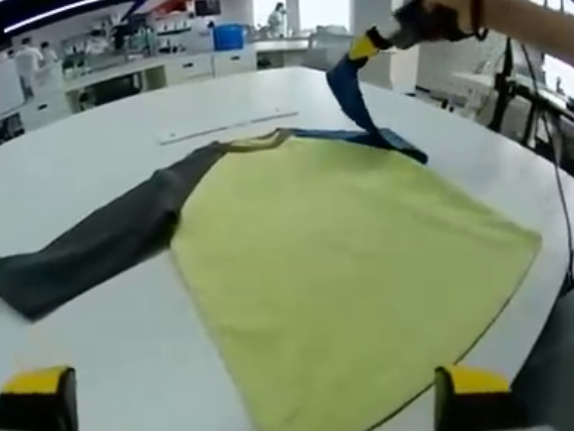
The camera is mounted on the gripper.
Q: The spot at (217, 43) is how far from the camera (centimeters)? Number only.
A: 249.2
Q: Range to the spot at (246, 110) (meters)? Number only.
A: 0.670
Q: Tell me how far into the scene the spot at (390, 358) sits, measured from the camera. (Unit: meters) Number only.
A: 0.192
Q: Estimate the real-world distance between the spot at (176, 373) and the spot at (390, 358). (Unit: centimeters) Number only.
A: 14.9
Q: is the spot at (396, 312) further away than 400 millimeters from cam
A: no
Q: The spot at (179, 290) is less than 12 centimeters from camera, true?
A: no
